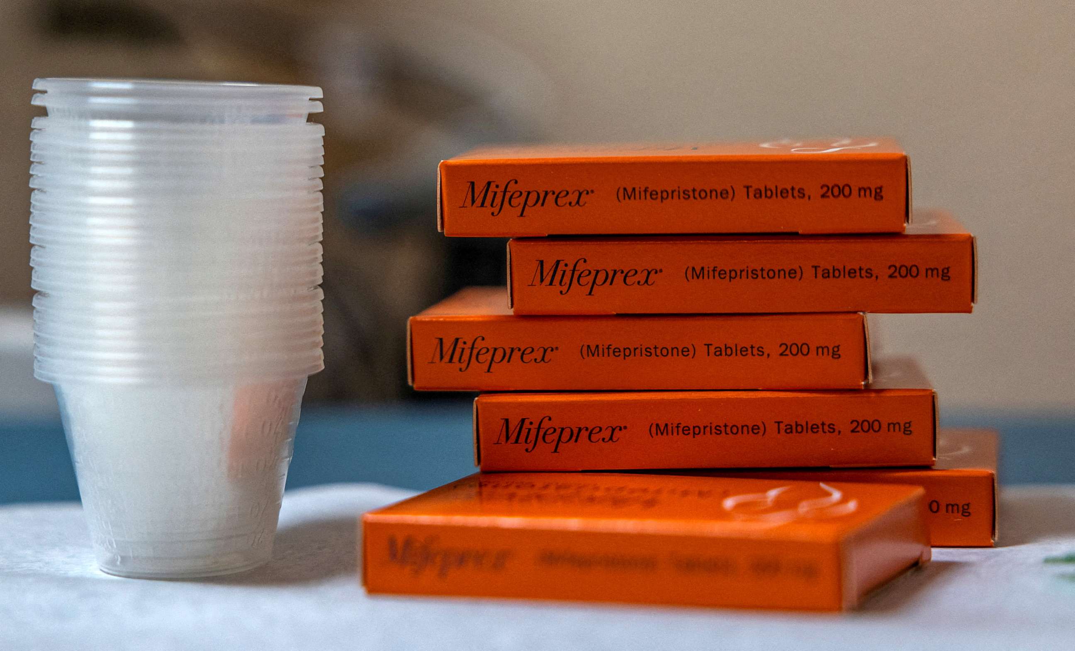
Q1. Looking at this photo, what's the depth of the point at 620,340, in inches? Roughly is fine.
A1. 15 in or so.

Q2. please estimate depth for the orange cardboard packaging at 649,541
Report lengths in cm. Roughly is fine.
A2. Roughly 31 cm.

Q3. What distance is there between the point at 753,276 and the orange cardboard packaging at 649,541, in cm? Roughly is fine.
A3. About 8 cm.

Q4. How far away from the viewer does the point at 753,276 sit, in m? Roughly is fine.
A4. 0.37 m or so.

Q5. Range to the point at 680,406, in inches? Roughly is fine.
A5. 14 in from the camera.

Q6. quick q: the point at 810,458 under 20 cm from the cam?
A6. no

